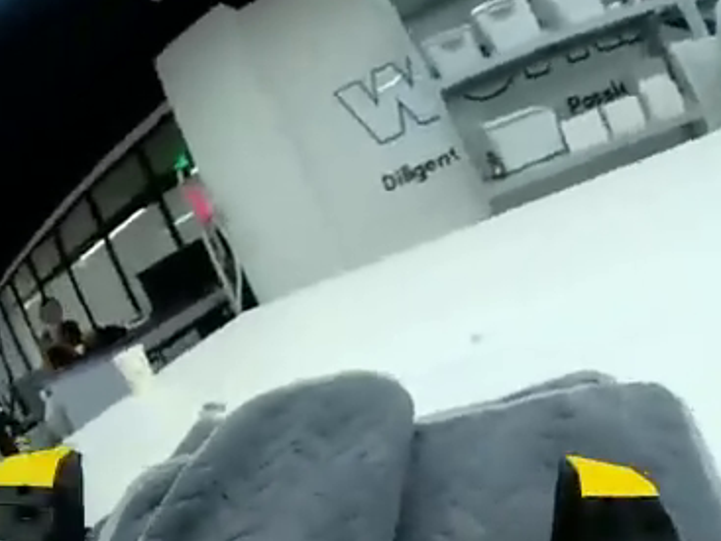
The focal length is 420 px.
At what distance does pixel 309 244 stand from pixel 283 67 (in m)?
1.22

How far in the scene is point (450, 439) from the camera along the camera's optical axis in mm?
229

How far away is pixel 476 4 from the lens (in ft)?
6.91

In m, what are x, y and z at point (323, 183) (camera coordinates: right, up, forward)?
(-0.240, 0.572, 2.704)

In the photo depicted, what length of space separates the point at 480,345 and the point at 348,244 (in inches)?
95.79

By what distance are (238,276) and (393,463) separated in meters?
2.69

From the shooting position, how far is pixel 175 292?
3536 mm

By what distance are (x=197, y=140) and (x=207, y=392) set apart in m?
2.53

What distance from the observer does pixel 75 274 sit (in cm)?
414.4

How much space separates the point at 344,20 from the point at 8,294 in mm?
5834

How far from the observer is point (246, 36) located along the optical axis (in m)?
2.49

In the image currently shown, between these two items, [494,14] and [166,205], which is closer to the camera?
[494,14]

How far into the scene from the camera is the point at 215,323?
2.72 metres

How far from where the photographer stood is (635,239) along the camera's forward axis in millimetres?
408

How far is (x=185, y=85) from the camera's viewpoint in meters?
2.57

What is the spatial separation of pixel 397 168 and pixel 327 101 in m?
0.64

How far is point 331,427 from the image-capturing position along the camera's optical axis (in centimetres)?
22.3

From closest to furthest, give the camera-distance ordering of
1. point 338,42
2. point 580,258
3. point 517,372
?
point 517,372
point 580,258
point 338,42

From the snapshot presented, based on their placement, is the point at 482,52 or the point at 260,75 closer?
the point at 482,52

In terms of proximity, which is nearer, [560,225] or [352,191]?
[560,225]

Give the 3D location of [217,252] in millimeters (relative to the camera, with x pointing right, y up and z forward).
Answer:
(-971, 121, 2712)

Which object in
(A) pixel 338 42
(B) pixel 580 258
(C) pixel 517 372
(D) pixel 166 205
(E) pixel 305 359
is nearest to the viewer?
(C) pixel 517 372

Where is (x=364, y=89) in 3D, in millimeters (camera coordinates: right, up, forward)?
(49, 1152, 2485)
